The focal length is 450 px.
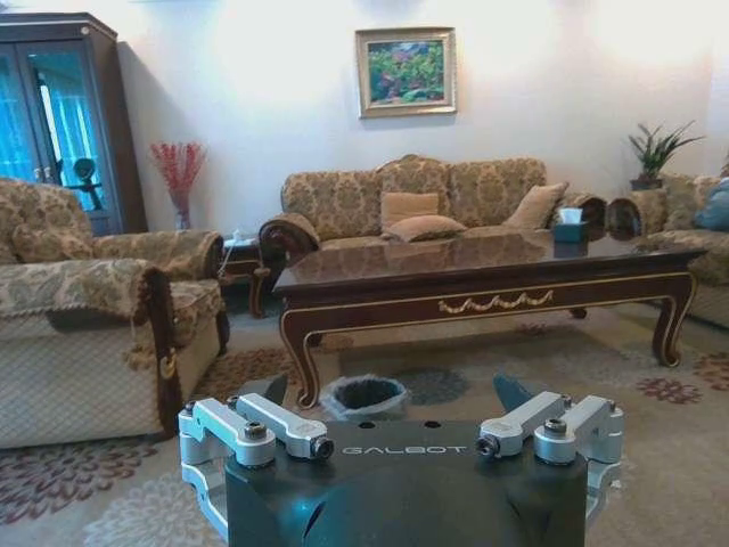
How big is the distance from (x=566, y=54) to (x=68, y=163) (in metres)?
3.95

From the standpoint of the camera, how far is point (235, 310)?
327.4cm

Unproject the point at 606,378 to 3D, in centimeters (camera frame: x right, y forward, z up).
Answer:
(98.5, 183.7, -40.7)

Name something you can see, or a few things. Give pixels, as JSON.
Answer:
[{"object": "trash bin", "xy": [365, 399]}]

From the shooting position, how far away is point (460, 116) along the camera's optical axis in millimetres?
3699

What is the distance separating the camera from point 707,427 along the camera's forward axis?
144.8cm

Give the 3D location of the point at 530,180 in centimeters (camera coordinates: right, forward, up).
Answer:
(127.7, 350.6, 77.7)

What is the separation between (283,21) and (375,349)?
2.69 m

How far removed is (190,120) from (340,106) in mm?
1184

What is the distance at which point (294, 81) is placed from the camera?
3534mm

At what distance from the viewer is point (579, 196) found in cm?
298.1

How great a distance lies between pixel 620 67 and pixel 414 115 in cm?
178.7

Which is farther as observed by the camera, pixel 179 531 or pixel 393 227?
pixel 393 227

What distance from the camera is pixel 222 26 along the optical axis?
341.6 centimetres

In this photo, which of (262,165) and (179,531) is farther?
(262,165)

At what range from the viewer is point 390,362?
2184mm

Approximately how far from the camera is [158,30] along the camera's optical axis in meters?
3.38
